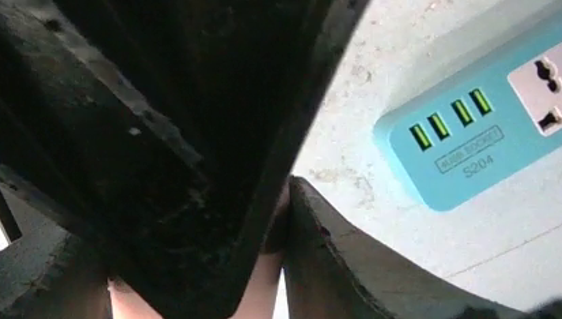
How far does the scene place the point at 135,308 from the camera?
0.134m

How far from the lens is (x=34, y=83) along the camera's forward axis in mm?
72

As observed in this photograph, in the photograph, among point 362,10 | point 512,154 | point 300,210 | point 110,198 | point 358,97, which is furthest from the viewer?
point 358,97

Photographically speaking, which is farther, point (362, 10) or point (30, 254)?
point (30, 254)

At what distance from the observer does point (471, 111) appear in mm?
282

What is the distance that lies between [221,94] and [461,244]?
0.270 metres

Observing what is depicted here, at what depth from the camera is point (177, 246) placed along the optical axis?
0.302 ft

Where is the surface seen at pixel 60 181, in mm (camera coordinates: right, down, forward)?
(-32, 3, 81)

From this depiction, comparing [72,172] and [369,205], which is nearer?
[72,172]

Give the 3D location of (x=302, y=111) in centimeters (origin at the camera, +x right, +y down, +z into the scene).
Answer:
(0.2, -0.6, 7.3)

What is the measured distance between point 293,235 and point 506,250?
0.763 feet

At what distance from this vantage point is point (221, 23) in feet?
0.225

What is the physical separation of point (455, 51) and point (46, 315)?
27.0cm

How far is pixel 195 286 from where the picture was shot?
0.098m

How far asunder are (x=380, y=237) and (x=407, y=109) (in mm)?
71

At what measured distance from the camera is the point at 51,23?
0.200ft

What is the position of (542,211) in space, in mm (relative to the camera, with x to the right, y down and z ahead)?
(131, 26, 320)

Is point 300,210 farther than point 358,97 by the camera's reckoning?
No

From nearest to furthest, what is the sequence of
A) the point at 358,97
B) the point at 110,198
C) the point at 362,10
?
the point at 362,10
the point at 110,198
the point at 358,97

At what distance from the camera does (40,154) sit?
0.078 metres

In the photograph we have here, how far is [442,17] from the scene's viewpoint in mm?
306
